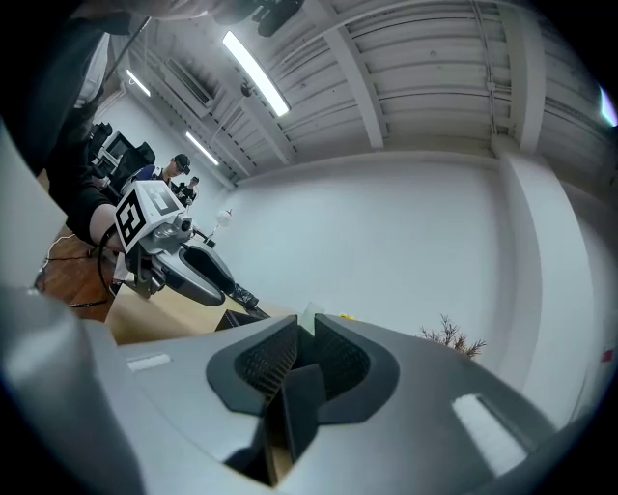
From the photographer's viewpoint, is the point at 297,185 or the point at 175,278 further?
the point at 297,185

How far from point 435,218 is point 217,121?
149.05 inches

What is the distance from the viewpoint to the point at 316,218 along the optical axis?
1.487m

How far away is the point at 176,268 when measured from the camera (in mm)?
136

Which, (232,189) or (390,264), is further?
(232,189)

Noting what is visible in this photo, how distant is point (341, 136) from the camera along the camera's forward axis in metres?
1.765

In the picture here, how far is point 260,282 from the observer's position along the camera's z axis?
1.456m

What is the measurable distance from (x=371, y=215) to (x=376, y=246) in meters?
0.301

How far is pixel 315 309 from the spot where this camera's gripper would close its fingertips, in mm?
502

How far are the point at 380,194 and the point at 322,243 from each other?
70.7cm

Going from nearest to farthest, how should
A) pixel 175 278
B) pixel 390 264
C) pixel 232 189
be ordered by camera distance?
pixel 175 278 → pixel 390 264 → pixel 232 189

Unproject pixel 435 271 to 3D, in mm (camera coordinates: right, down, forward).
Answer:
(792, 165, 750)

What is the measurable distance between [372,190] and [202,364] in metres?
1.523

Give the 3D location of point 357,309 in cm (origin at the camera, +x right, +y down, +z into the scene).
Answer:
(32.1, 43.3, 90.5)

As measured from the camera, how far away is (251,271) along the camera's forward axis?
1597mm

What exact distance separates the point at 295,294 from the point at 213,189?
352.8 centimetres

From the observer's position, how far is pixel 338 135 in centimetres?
177.3

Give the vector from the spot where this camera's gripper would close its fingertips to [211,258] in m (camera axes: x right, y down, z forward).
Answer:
(-0.149, -0.031, 0.101)

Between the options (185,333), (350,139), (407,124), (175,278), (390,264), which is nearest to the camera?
(175,278)

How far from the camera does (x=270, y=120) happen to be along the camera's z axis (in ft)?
6.096

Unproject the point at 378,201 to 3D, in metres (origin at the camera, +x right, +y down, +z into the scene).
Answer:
(0.611, -0.391, 1.210)

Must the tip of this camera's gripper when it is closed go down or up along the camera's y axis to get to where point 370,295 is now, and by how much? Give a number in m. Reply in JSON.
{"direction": "down", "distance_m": 0.283}

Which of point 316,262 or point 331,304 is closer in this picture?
point 331,304

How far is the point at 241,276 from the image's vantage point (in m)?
1.643

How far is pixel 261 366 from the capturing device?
62mm

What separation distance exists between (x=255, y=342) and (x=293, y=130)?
272.9cm

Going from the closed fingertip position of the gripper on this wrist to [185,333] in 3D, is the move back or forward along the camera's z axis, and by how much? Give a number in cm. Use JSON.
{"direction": "forward", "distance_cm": 9.4}
